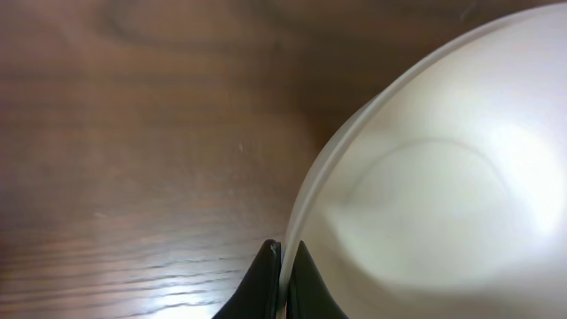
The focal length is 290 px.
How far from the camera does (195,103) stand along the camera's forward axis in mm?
187

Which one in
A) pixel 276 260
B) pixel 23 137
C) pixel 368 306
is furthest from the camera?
pixel 23 137

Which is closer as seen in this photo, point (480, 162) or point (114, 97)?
point (480, 162)

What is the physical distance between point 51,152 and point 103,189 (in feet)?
0.131

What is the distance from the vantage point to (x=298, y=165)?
193 millimetres

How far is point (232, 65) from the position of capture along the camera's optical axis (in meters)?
0.188

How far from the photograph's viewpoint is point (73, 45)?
18.2 centimetres

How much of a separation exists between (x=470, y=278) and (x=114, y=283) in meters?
0.213

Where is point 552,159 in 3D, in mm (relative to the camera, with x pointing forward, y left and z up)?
(137, -131, 0)

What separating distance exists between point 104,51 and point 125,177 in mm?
82

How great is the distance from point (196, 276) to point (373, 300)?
0.116 metres

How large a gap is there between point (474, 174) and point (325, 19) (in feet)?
0.425

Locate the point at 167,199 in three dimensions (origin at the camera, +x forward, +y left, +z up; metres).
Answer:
(0.189, 0.074, -0.027)

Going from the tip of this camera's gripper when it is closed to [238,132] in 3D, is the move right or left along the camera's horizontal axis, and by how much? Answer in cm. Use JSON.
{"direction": "left", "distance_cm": 2.8}

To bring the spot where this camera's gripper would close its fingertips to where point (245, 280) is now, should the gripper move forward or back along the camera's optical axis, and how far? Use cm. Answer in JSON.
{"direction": "back", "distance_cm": 2.6}

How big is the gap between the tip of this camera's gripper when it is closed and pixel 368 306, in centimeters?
6.9

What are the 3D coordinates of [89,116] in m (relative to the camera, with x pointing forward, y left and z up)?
(0.184, 0.123, 0.027)

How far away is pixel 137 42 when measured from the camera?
184 mm

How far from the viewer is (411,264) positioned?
142 mm

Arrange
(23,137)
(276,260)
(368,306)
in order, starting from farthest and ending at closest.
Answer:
1. (23,137)
2. (368,306)
3. (276,260)

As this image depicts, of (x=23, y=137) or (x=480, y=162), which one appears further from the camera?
(x=23, y=137)

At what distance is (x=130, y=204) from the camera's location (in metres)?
0.188

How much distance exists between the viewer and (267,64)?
189 millimetres

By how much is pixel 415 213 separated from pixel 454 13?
0.483 ft

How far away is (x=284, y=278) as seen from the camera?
0.071 meters

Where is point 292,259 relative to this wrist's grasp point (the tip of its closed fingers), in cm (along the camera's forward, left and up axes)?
(-1.6, -0.3, 0.7)

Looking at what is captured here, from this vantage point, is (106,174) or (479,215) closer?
(479,215)
